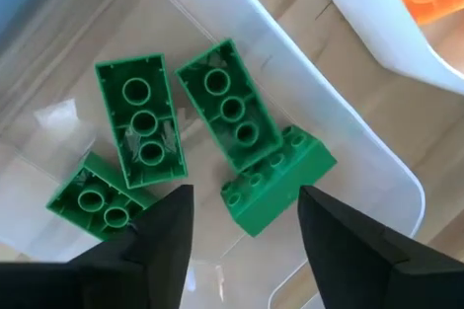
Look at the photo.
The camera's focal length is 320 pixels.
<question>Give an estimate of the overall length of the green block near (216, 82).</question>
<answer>roughly 60 mm</answer>
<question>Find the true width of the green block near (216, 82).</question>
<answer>roughly 30 mm</answer>
